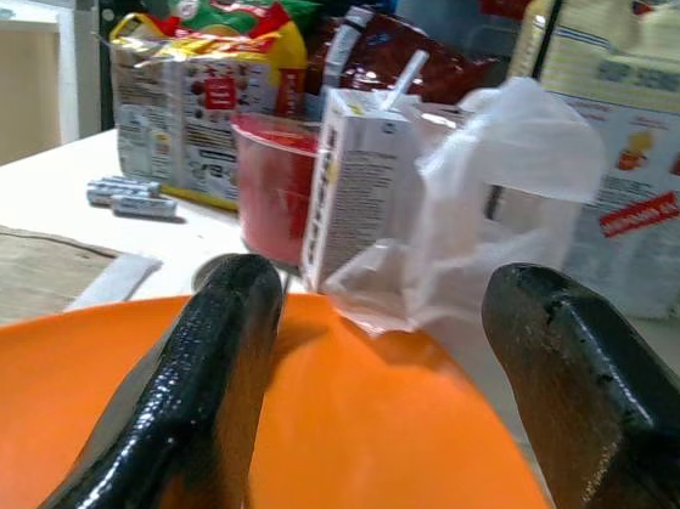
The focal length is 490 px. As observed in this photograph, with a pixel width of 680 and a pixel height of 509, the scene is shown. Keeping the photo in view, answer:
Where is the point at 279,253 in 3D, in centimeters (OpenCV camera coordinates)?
(-4.0, -0.1, 32.3)

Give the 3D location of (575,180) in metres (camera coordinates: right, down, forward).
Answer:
(0.102, -0.032, 0.213)

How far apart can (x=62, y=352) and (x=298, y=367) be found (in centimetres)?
9.5

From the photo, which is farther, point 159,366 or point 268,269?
point 268,269

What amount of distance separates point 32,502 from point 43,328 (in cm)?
7.8

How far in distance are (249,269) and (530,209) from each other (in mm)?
161

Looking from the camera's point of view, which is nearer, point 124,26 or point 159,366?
point 159,366

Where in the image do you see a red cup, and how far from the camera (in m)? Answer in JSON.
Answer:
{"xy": [271, 187], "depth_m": 0.302}

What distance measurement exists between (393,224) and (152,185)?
234 millimetres

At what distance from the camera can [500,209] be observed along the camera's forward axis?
212 mm

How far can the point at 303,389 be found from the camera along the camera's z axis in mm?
210

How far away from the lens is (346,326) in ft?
0.814

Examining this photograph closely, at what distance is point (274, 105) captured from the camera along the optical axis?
0.377 metres

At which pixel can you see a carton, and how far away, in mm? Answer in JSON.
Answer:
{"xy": [360, 187], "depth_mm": 242}

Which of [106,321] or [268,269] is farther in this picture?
[106,321]

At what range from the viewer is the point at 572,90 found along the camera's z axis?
0.271 m

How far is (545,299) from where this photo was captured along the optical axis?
0.080 m

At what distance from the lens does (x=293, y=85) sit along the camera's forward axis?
391mm

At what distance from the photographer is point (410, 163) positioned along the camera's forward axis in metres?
0.237
